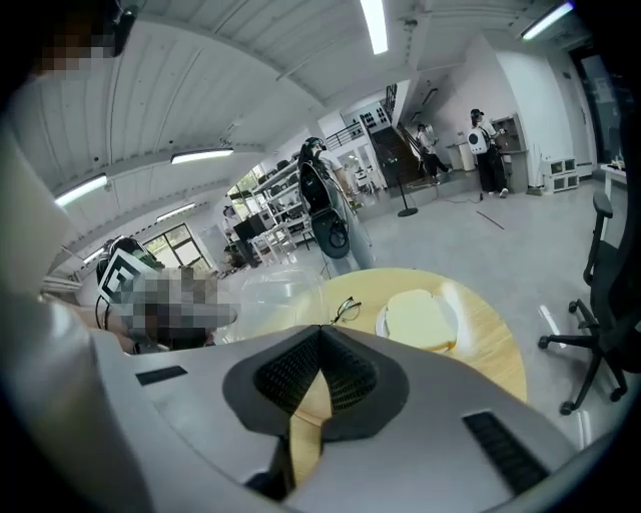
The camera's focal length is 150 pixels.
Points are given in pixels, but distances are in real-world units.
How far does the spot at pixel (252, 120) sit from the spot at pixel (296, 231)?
Roughly 9.6 feet
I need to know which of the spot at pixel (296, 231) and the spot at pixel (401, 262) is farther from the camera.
The spot at pixel (296, 231)
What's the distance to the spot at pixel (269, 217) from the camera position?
Roughly 11.5 feet
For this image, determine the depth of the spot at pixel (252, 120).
Roughly 7.3 feet
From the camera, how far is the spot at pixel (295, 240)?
Roughly 13.6 feet
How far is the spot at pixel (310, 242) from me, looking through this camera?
Roughly 12.2 feet
